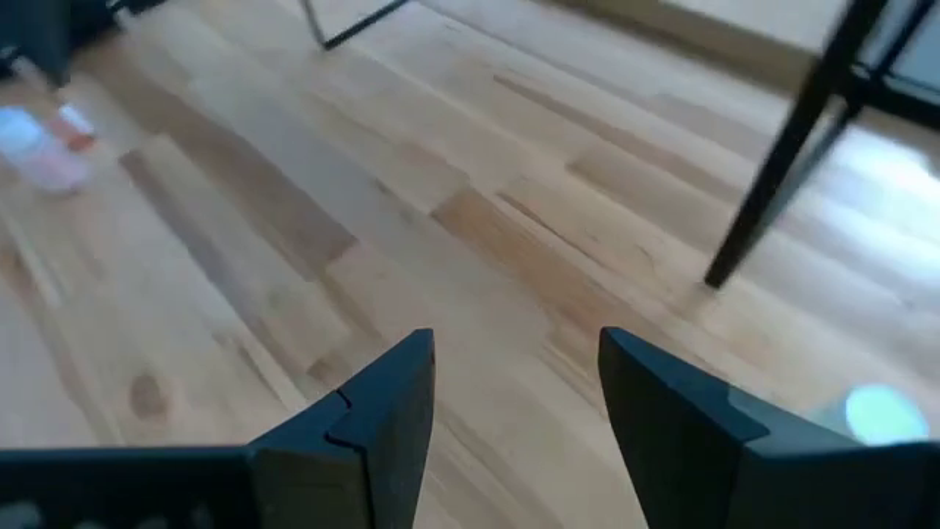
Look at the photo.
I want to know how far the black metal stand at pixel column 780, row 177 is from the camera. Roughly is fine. 196 millimetres
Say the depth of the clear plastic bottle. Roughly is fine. 348 millimetres
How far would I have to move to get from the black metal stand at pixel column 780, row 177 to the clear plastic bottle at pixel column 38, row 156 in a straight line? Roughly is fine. 478 millimetres
